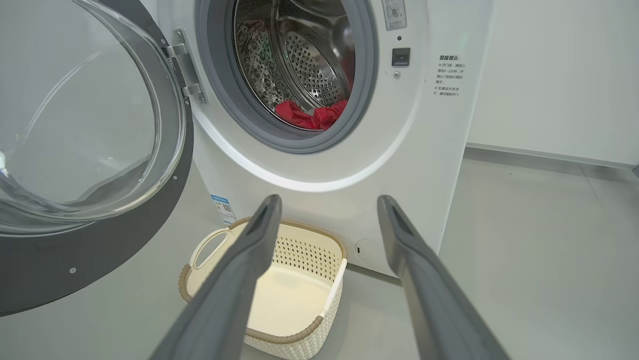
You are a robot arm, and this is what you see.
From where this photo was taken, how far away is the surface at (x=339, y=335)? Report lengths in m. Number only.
0.481
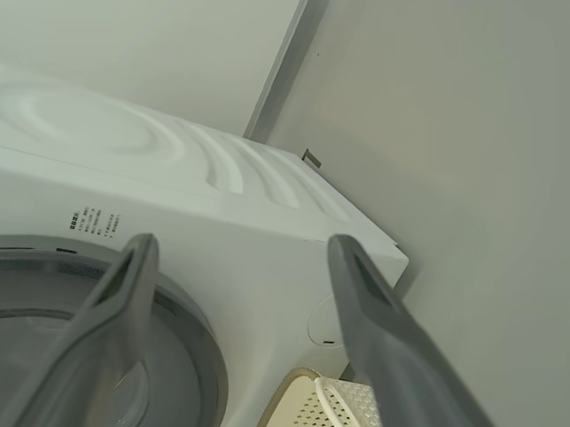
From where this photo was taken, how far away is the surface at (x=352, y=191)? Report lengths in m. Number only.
0.816
